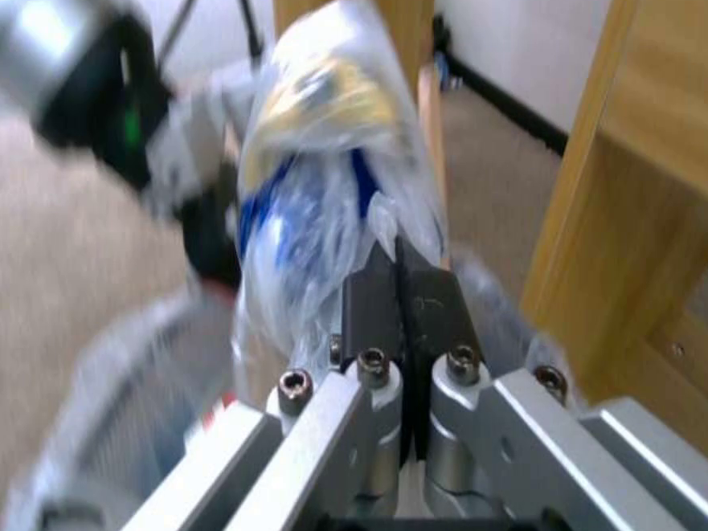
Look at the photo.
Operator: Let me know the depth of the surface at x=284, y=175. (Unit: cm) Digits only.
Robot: 15.3
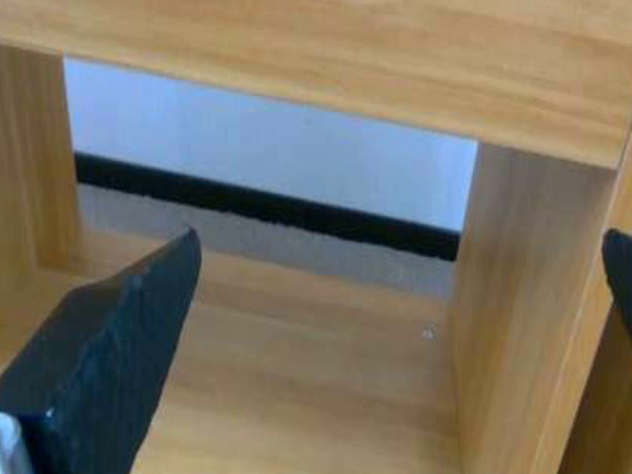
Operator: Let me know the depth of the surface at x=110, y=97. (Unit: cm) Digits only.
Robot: 100.1
